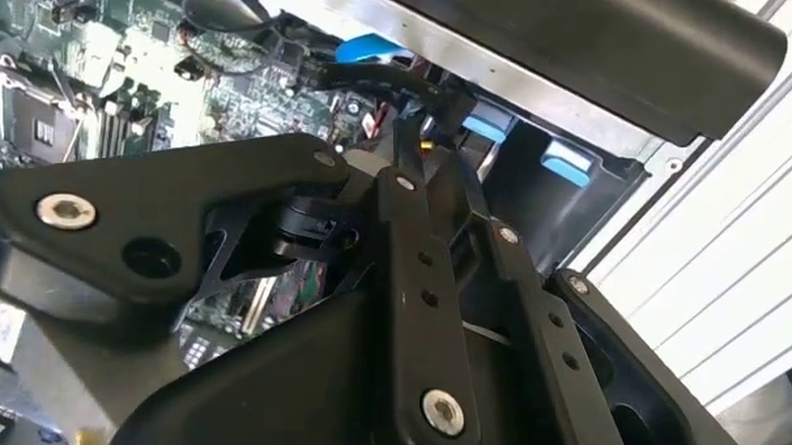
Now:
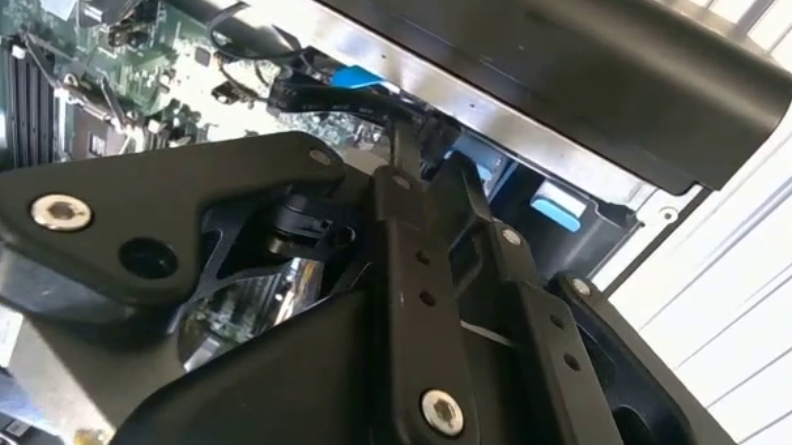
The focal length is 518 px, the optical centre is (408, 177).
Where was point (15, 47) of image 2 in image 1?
out of view
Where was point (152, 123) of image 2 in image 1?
[109, 105]
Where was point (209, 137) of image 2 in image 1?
[174, 118]
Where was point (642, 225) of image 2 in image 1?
[649, 175]
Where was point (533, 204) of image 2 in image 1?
[544, 163]
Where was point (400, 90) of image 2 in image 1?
[419, 58]
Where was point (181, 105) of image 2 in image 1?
[136, 84]
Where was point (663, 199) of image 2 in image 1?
[669, 150]
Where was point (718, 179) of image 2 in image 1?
[719, 131]
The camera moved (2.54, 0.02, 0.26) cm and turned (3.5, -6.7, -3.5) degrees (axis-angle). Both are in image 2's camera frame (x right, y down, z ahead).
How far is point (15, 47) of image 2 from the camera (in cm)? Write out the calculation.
In image 1: out of view, so can't triangulate
Depth by eye ~ 37.0 cm
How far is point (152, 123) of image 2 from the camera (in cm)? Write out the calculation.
In image 1: (109, 105)
Lens distortion: small
Corrected for the turn = (109, 105) rotated by (-3.5, 6.7, 3.5) degrees = (190, 125)
Disparity in x = 190 - 152 = 38 px
Pixels from centre = 190 - 408 = -218 px
Depth = (focal length * move right - pixels from centre * move ahead) / disparity = (518 * 2.54 - (-218) * 0.26) / 38 = (1315.72 - (-56.68)) / 38 = 1372.4 / 38 = 36.1 cm
